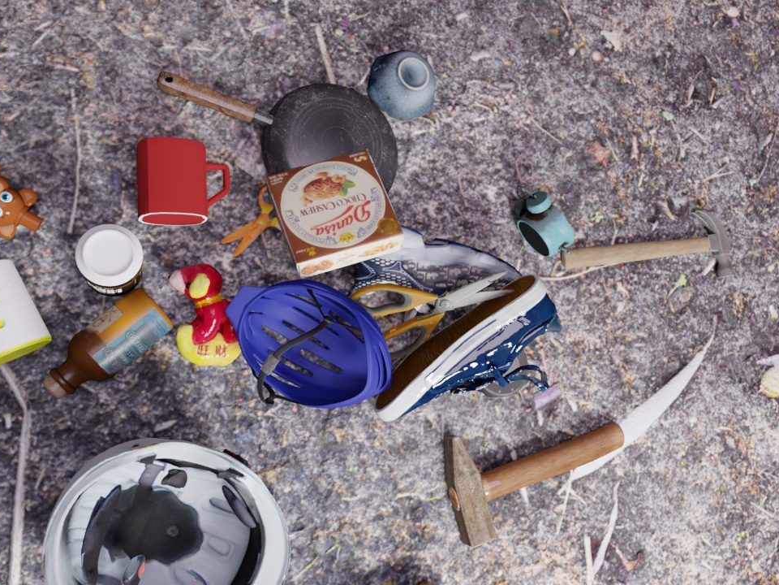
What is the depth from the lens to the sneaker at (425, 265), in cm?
107.3
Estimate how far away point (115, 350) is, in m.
0.879
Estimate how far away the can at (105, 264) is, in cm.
89.8
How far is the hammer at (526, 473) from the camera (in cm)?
112.3
